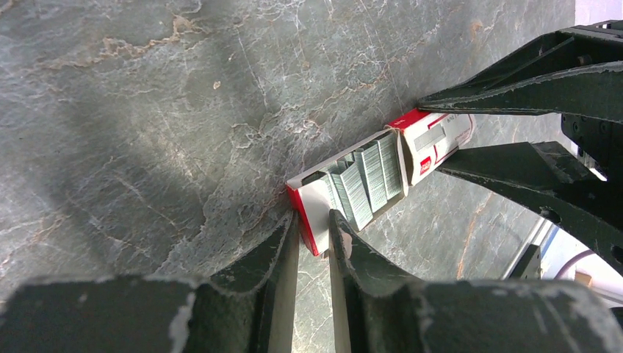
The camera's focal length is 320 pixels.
What distance is pixel (562, 241) from the camera at? I need it in mm.
490 mm
What distance is pixel (257, 16) from the camera at? I need it in mm.
127 mm
What distance is pixel (221, 165) from the camera at? I need it in mm.
127 mm
What distance is pixel (220, 280) from the camera at? I need it in mm.
72 mm
What distance is pixel (231, 274) from the camera at? I need it in mm.
76 mm
What distance is pixel (481, 91) from the camera at? I need it in mm.
171 mm
